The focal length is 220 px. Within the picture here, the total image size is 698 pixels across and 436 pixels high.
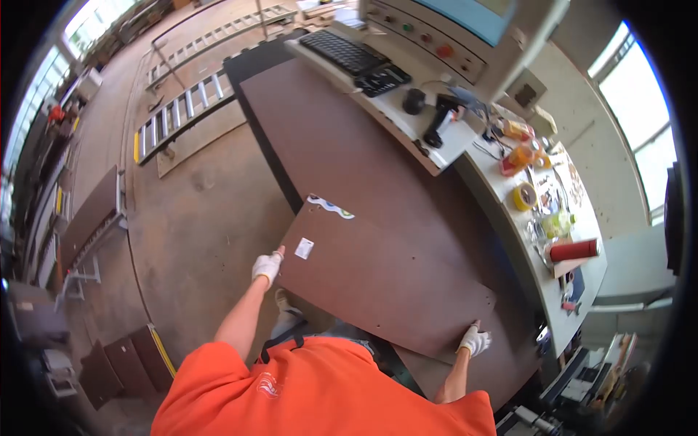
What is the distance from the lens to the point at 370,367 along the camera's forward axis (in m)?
0.395

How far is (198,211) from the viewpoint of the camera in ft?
5.130

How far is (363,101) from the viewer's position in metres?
0.503

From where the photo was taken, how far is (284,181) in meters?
0.776

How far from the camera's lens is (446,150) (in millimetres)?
460

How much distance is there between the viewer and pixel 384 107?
1.584 feet

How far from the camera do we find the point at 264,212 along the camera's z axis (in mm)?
1601

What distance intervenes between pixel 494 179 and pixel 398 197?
0.348 m

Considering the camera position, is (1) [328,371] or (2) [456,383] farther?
(2) [456,383]

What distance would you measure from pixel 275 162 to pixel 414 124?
52.6 cm

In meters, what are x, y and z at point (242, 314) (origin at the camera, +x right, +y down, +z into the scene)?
(-0.234, 0.230, 0.462)

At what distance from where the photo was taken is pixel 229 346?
308mm

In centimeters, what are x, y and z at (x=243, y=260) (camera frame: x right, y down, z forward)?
(-71.2, 31.3, 153.1)

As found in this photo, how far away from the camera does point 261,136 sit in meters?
0.824

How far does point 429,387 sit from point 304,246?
0.684m

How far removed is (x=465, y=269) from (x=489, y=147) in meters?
0.444

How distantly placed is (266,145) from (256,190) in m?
0.878

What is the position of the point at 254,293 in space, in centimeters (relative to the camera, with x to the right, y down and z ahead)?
(-22.0, 19.7, 52.7)

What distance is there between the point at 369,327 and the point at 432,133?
1.904ft
